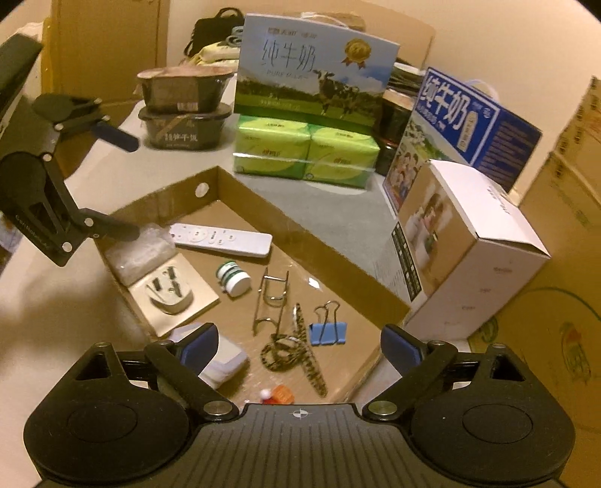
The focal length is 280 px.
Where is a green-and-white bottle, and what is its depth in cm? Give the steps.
Pixel: (232, 277)
Opposite edges: (219, 266), (245, 292)
Span in the image = √((245 − 219)² + (292 − 266)²) = 37 px
Actual span ≈ 4.3 cm
Distance = focal length × actual span ÷ span in the image = 280 × 4.3 ÷ 37 = 32.5 cm
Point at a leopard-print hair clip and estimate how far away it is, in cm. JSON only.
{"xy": [300, 353], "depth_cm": 29.2}
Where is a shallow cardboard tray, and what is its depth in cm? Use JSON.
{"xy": [300, 240], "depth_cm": 35.3}
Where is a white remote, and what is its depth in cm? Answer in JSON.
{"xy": [221, 239], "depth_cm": 36.2}
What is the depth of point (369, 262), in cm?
41.5
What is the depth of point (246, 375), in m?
0.27
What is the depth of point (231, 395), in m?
0.25
